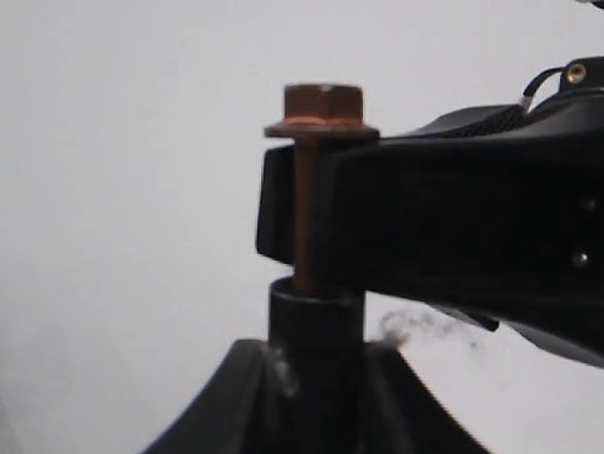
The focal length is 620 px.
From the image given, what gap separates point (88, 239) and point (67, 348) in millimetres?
216

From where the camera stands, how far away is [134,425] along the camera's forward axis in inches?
41.85

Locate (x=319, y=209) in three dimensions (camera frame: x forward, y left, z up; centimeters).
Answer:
(10.6, -0.3, 0.3)

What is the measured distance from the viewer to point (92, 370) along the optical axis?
1.096 m

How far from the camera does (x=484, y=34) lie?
2.099ft

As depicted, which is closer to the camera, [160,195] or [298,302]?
[298,302]

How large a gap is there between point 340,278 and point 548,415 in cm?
69.8

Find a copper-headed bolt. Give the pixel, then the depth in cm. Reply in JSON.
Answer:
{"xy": [323, 113], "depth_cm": 10.7}

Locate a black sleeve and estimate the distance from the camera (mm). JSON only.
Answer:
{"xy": [313, 313], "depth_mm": 102}

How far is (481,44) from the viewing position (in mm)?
642

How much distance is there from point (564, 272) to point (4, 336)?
1.265m

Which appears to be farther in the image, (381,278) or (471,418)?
(471,418)

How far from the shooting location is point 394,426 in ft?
0.286

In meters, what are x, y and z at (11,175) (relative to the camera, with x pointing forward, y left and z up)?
(1.129, 0.526, 0.094)

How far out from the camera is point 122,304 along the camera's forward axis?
1.032 meters

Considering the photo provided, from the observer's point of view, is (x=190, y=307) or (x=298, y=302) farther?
(x=190, y=307)

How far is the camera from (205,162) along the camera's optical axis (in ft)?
2.942

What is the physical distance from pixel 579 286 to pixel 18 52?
3.749ft

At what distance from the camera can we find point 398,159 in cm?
10.6
